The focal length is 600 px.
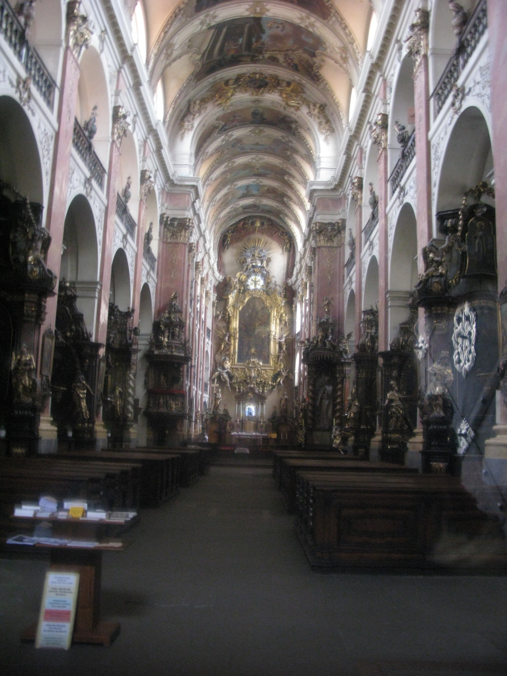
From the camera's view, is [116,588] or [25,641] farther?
[116,588]

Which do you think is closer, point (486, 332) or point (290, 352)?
point (486, 332)

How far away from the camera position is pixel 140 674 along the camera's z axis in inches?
130

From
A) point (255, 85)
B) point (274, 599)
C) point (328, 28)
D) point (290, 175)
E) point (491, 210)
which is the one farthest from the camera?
point (290, 175)

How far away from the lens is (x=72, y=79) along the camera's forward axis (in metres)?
11.9

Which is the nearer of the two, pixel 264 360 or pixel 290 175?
pixel 290 175

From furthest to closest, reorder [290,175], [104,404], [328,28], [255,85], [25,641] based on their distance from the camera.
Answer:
[290,175], [255,85], [328,28], [104,404], [25,641]

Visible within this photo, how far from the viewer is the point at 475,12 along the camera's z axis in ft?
29.5

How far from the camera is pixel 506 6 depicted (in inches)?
297

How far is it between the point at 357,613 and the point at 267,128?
26289mm

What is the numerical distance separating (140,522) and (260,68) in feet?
64.8

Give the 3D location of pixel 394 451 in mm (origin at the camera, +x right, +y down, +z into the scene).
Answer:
(3078, 2495, 13172)

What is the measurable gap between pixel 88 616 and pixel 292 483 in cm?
658

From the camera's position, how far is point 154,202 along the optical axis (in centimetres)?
2286

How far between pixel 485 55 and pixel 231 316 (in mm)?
32324

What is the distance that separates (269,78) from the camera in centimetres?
2381

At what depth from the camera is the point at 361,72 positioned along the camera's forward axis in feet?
55.9

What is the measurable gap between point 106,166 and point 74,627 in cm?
1349

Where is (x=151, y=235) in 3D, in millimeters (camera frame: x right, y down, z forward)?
(-3738, -3729, 21984)

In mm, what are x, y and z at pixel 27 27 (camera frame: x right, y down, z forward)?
(-3694, -5068, 9820)

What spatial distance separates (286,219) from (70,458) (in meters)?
30.8

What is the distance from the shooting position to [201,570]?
18.8 feet

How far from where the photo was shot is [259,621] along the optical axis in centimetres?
428
